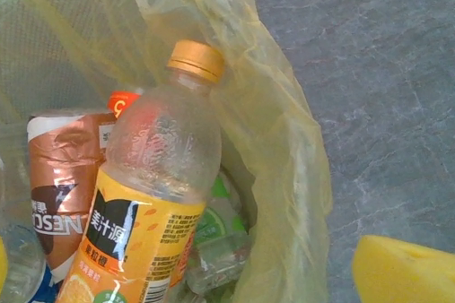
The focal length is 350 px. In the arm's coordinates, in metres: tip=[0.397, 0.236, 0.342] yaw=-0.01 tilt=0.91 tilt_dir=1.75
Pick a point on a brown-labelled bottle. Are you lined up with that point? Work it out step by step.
Brown-labelled bottle: at (63, 185)
Spot straight below the gripper: (238, 270)
Offset right in the picture ≈ -0.092 m
Offset up in the picture ≈ 0.045 m
Picture right, in the arm's axes = (cos(yaw), sin(yaw)) = (cos(-0.01), sin(-0.01)) = (1.000, -0.010)
Picture up, in the arm's axes = (-sin(yaw), cos(yaw)) = (0.010, 1.000)
Move = offset right · picture right + offset up · picture up = -0.092 · (1.000, -0.010) + 0.045 · (0.010, 1.000) = (-0.092, 0.046) m
Goal = tip + move = (0.397, 0.236) + (-0.092, 0.046) = (0.305, 0.282) m
Length of the move = √((-0.092)² + 0.046²) = 0.103 m
Lined up (within 0.02 m)? 0.103 ≥ 0.02, so no
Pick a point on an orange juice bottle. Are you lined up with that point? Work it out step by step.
Orange juice bottle: at (148, 212)
Spot straight below the gripper: (238, 270)
Offset right in the picture ≈ -0.031 m
Offset up in the picture ≈ 0.023 m
Picture right, in the arm's axes = (cos(yaw), sin(yaw)) = (cos(-0.01), sin(-0.01)) = (1.000, -0.010)
Picture up, in the arm's axes = (-sin(yaw), cos(yaw)) = (0.010, 1.000)
Move = offset right · picture right + offset up · picture up = -0.031 · (1.000, -0.010) + 0.023 · (0.010, 1.000) = (-0.031, 0.023) m
Goal = tip + move = (0.397, 0.236) + (-0.031, 0.023) = (0.366, 0.259) m
Length of the move = √((-0.031)² + 0.023²) = 0.039 m
Lined up (within 0.02 m)? 0.039 ≥ 0.02, so no
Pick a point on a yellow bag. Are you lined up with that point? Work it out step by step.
Yellow bag: at (274, 131)
Spot straight below the gripper: (238, 270)
Offset right in the picture ≈ 0.031 m
Offset up in the picture ≈ 0.052 m
Picture right, in the arm's axes = (cos(yaw), sin(yaw)) = (cos(-0.01), sin(-0.01)) = (1.000, -0.010)
Picture up, in the arm's axes = (-sin(yaw), cos(yaw)) = (0.010, 1.000)
Move = offset right · picture right + offset up · picture up = 0.031 · (1.000, -0.010) + 0.052 · (0.010, 1.000) = (0.032, 0.052) m
Goal = tip + move = (0.397, 0.236) + (0.032, 0.052) = (0.429, 0.288) m
Length of the move = √(0.032² + 0.052²) = 0.061 m
Lined up (within 0.02 m)? 0.061 ≥ 0.02, so no
